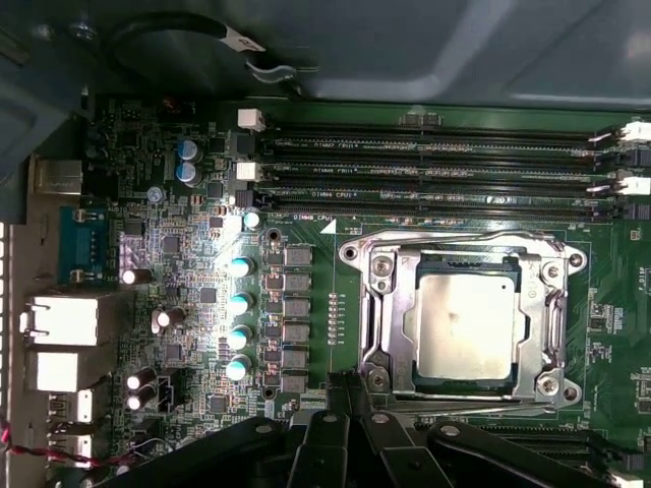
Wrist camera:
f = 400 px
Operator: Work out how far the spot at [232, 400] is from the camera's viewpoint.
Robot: About 17.0 centimeters
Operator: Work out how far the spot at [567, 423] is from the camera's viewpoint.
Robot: About 16.9 centimeters
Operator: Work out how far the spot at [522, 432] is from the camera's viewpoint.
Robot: About 16.6 centimeters
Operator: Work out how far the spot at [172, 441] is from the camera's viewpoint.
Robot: About 17.0 centimeters
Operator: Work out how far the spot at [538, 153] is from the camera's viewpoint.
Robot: About 16.5 centimeters
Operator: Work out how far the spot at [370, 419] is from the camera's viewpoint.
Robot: About 11.3 centimeters
